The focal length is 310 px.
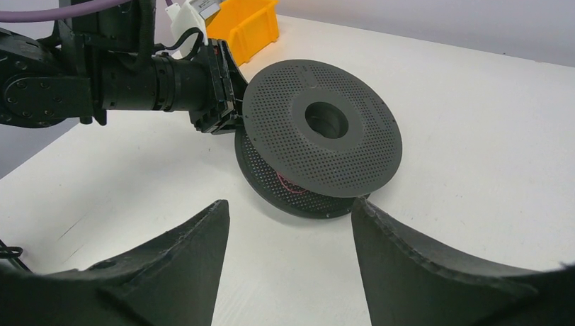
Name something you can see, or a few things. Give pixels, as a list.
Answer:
- spool (321, 137)

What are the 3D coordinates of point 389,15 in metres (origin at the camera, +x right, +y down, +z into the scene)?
(0.215, -0.310, 0.639)

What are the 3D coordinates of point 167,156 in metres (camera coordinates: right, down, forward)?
(-0.196, -0.011, 0.501)

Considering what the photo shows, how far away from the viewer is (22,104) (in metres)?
0.239

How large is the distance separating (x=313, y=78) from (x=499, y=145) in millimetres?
278

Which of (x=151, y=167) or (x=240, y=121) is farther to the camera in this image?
(x=151, y=167)

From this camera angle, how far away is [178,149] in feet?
1.664

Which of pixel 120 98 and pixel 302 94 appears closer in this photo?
pixel 120 98

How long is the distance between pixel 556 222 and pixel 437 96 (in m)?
0.248

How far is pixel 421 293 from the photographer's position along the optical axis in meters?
0.068

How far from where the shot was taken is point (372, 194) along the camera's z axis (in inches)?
15.74

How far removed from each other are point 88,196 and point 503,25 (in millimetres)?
755

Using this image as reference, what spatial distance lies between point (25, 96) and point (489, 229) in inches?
18.41

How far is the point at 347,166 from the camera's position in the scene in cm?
34.2

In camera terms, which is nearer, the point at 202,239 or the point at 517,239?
the point at 202,239

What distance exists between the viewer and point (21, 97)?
9.33 inches

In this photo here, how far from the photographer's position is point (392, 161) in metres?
0.354

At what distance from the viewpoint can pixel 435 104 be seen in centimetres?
49.0
